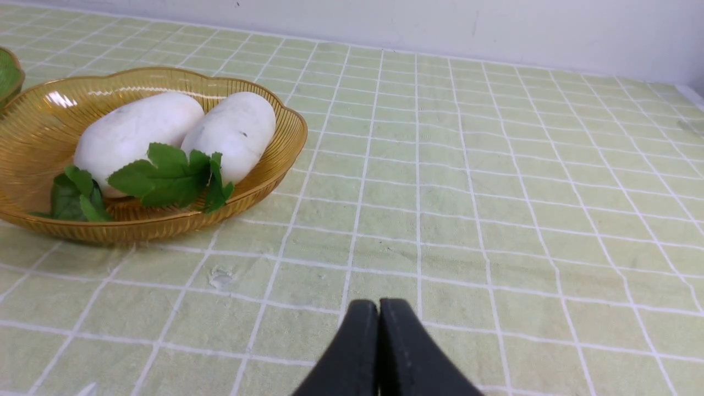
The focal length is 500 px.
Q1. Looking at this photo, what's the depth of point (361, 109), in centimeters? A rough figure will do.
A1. 56 cm

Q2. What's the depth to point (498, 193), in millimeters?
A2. 441 mm

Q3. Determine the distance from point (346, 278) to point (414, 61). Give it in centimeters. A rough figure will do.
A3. 45 cm

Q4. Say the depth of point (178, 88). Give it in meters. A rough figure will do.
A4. 0.48 m

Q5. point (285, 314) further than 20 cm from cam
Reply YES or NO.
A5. YES

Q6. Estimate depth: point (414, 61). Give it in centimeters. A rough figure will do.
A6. 70 cm

